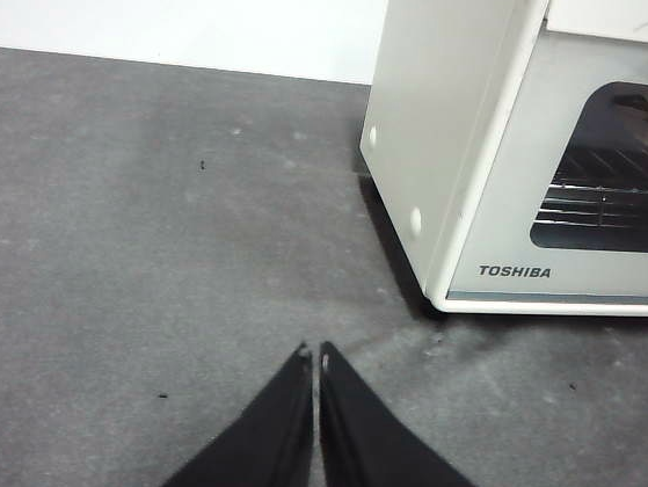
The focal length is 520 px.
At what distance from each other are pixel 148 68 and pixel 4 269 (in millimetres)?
401

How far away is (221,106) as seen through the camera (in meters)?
0.565

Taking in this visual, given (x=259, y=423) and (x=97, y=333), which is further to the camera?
(x=97, y=333)

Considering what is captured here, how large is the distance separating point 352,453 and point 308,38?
0.642 meters

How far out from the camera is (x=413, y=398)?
0.271 meters

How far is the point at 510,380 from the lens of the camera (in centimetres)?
29.1

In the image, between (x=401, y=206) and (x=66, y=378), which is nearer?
(x=66, y=378)

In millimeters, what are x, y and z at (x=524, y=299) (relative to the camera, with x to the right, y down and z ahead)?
(113, 32, 301)

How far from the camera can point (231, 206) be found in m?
0.399

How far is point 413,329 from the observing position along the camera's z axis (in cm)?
31.3

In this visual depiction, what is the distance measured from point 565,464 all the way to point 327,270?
6.72 inches

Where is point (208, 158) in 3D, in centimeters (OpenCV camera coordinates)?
(-10.2, -7.5, 46.1)

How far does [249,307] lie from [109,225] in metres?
0.123

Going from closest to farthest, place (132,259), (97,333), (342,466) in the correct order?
(342,466)
(97,333)
(132,259)

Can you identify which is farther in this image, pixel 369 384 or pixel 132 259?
pixel 132 259

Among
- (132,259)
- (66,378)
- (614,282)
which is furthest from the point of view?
(132,259)

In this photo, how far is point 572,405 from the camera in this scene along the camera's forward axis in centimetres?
28.3

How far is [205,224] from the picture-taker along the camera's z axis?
0.374m

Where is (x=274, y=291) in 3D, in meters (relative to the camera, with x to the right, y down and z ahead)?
(-0.031, 0.030, 0.324)

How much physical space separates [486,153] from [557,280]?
0.098m

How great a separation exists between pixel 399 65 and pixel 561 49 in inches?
6.00

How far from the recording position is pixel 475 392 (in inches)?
11.04

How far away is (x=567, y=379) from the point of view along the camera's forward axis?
0.299 m
